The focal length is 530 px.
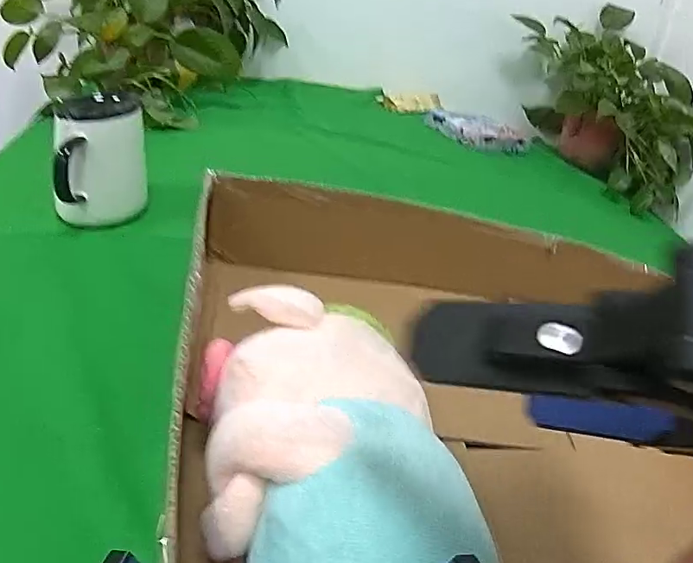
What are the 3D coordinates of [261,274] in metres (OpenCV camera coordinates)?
(-0.065, -0.006, 0.409)

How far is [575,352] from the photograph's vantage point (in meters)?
0.097

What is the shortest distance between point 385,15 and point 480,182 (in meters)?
0.520

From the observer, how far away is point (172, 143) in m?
0.652

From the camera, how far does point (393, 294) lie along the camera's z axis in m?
0.428

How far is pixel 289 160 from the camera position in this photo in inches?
26.16

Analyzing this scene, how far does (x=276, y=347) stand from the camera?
205 millimetres

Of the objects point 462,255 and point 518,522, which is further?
point 462,255

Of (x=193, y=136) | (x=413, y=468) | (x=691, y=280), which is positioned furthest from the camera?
(x=193, y=136)

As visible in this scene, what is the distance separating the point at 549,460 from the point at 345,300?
0.190 m

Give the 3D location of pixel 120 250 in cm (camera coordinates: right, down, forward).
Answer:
(-18.6, -3.2, 41.6)

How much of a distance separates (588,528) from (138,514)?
261 mm

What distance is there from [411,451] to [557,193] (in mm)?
782

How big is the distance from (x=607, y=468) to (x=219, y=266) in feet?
1.054

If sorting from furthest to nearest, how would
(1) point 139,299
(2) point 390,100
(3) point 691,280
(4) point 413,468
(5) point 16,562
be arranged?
(2) point 390,100 → (1) point 139,299 → (5) point 16,562 → (4) point 413,468 → (3) point 691,280

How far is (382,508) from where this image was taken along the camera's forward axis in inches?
5.91

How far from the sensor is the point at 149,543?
215mm

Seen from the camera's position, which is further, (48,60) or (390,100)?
(390,100)

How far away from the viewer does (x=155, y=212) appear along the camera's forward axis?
18.83 inches

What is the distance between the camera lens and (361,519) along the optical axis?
14.6cm

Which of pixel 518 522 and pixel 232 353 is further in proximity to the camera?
pixel 518 522

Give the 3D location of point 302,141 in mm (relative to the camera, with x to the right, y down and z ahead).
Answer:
(-57, -202, 737)

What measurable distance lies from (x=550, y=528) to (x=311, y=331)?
187 millimetres
